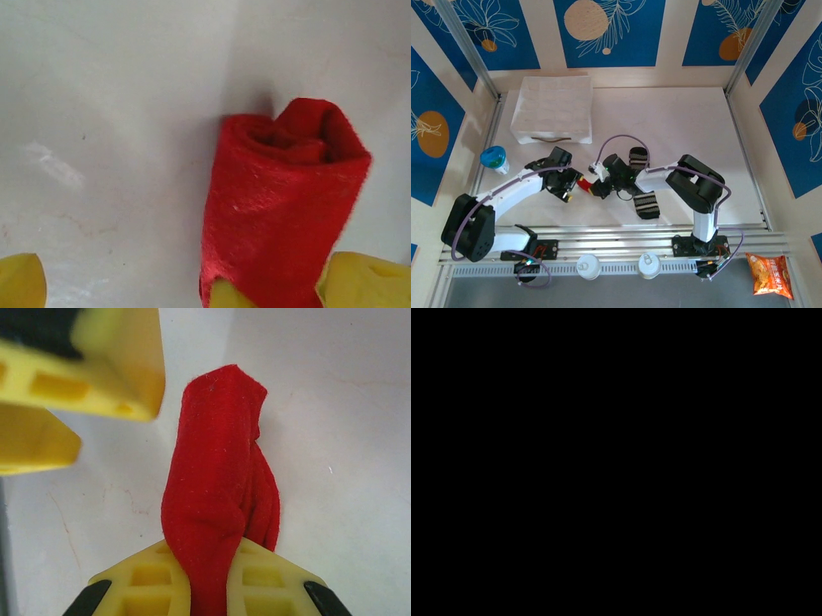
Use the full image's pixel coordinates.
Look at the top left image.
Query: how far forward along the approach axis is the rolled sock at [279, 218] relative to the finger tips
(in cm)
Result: Around 1.9cm
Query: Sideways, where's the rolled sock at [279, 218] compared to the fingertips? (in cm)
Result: Right: 2.6cm
